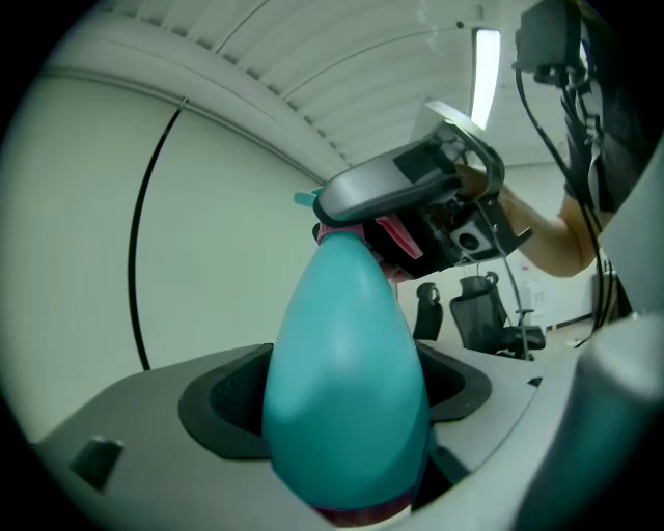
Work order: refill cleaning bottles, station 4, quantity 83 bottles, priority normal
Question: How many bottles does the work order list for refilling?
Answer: 83 bottles

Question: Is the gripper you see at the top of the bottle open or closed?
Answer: Closed around the bottle's top

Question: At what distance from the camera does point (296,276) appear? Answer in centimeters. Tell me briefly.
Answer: Roughly 135.2 centimeters from the viewpoint.

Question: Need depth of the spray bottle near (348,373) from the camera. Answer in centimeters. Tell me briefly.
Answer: Estimated at 5.7 centimeters.

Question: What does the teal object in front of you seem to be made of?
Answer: It seems to be made of smooth plastic.

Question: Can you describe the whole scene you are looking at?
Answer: A teal bottle with pink parts at its top stands in the middle of the view, with a grey and black hand-held device at its top and a person's arm behind it. Around it are a pale grey surface with dark-edged openings, a plain light wall and a white ceiling with a bright light. Black office chairs stand in the background.

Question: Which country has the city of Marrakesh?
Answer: Marrakesh is in Morocco.

